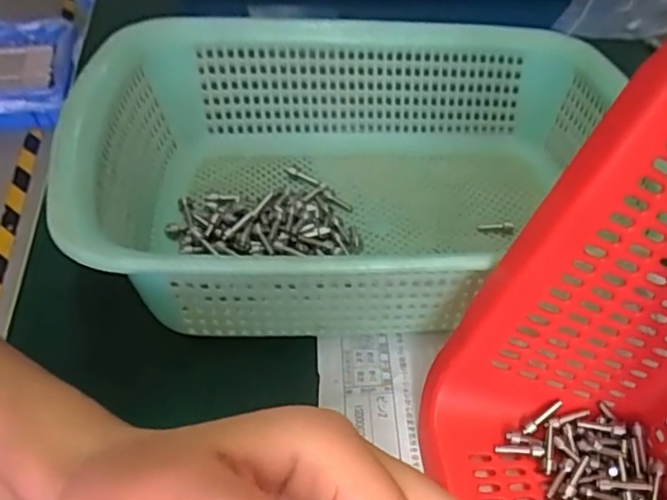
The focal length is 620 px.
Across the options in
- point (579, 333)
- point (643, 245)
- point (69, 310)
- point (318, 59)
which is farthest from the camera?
point (318, 59)

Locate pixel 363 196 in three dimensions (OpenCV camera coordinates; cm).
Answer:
(2.3, -3.2, 41.5)

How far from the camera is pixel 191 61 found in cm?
40.9

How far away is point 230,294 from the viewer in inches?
11.31

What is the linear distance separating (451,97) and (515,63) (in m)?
0.046

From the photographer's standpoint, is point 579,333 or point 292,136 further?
point 292,136

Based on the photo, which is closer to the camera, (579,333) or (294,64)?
(579,333)

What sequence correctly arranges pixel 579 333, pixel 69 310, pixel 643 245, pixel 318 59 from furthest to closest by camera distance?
pixel 318 59, pixel 69 310, pixel 579 333, pixel 643 245

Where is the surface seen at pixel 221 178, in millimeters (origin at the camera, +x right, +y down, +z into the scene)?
(-65, -40, 417)

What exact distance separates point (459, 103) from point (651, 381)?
0.243 meters

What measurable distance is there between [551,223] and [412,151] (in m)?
0.226

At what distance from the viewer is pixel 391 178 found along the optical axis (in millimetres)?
428

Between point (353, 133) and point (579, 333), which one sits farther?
point (353, 133)

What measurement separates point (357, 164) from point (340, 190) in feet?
0.092

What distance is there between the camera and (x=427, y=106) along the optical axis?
1.433 ft

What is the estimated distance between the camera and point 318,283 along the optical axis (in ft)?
0.923

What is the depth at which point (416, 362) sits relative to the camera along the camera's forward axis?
316 mm

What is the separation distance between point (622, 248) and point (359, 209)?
20.7cm

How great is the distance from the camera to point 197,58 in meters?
0.409

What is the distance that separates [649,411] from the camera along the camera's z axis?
10.28 inches

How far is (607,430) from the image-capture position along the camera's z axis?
26.2cm

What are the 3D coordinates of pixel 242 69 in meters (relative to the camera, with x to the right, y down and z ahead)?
(-0.050, -0.105, 0.417)

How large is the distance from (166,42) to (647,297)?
0.299 meters
